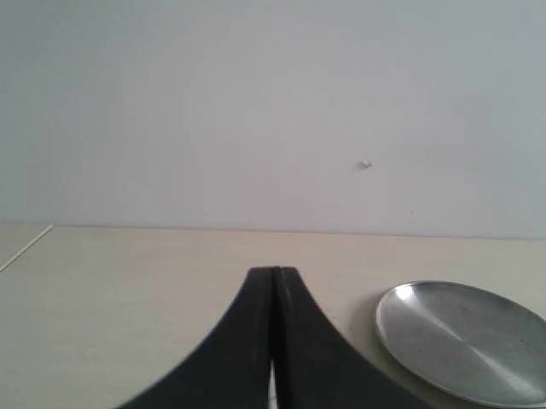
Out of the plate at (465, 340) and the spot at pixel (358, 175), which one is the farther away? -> The spot at pixel (358, 175).
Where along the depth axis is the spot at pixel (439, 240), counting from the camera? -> 69.6 cm.
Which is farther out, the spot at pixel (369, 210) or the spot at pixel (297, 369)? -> The spot at pixel (369, 210).
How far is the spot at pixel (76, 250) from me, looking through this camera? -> 63.1 cm.
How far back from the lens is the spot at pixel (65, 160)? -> 66.5 cm.
